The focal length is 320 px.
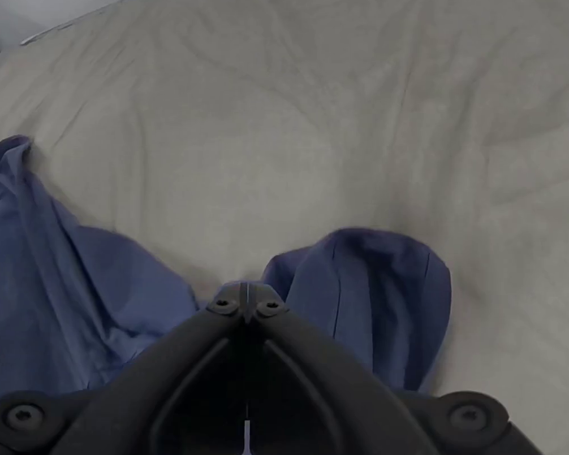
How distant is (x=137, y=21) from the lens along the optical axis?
547 millimetres

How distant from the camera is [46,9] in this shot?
2.524 feet

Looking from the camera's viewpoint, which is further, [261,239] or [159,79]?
[159,79]

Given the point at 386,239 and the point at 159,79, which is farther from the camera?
the point at 159,79

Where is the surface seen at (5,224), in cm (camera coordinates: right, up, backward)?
(-31.0, -1.7, -27.5)

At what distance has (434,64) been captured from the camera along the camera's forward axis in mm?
295

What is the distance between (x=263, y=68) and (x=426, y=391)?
0.36 metres

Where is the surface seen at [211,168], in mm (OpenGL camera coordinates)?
(-67, 53, -287)

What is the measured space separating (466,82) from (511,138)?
0.08 meters

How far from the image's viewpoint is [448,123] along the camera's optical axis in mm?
253

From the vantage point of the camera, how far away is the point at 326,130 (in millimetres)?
280

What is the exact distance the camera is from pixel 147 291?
0.716ft

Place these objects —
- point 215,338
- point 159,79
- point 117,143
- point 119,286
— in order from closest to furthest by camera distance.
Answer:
1. point 215,338
2. point 119,286
3. point 117,143
4. point 159,79

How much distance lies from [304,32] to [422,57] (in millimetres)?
168

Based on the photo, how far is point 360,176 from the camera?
9.81 inches

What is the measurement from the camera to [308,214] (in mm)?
244

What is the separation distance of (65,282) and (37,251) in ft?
0.16

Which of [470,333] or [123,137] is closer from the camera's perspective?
[470,333]

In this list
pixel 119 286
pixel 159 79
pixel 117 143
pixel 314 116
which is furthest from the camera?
pixel 159 79

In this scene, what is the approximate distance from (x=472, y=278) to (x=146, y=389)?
0.21 m

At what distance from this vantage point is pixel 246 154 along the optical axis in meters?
0.29

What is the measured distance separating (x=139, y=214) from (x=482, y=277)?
28.1 centimetres

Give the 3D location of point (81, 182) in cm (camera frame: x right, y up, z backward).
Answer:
(-22.4, 4.0, -30.8)
